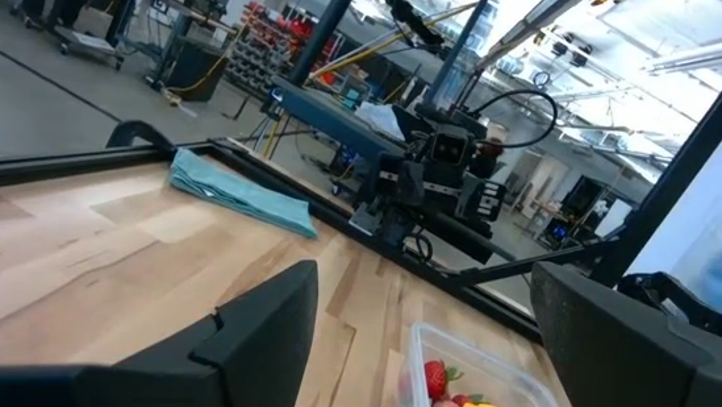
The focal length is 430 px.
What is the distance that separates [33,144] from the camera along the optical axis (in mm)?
1882

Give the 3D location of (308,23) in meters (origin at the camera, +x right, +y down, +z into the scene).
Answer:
(-0.439, -1.521, 3.620)

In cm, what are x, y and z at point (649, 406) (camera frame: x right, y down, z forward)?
(4.5, 3.2, 6.3)

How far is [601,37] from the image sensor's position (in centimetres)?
368.0

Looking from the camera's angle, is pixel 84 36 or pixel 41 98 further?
pixel 84 36

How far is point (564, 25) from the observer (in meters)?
3.76

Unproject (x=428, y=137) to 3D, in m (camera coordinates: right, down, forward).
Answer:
(0.090, -0.088, 0.563)

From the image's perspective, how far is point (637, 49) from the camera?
11.783 feet

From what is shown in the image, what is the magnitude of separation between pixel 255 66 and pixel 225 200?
355.1cm

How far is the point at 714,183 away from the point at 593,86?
1368 mm

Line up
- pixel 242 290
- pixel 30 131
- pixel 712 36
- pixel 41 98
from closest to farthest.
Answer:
pixel 242 290, pixel 30 131, pixel 41 98, pixel 712 36

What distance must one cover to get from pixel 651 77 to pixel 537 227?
1.66 metres

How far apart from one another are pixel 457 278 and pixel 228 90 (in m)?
3.81

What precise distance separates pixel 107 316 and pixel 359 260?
28.8 cm

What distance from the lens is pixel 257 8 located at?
3.67 metres

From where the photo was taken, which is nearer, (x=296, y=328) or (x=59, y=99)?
(x=296, y=328)

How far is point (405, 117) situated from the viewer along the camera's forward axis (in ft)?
1.95

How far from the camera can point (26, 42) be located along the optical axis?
2.75 m

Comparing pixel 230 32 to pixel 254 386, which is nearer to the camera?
pixel 254 386

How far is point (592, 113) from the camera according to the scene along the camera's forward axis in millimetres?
3864

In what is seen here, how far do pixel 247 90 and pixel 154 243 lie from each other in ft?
12.12

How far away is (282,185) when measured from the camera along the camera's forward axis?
644mm

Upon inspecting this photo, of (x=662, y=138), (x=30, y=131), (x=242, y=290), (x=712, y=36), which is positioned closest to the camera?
(x=242, y=290)
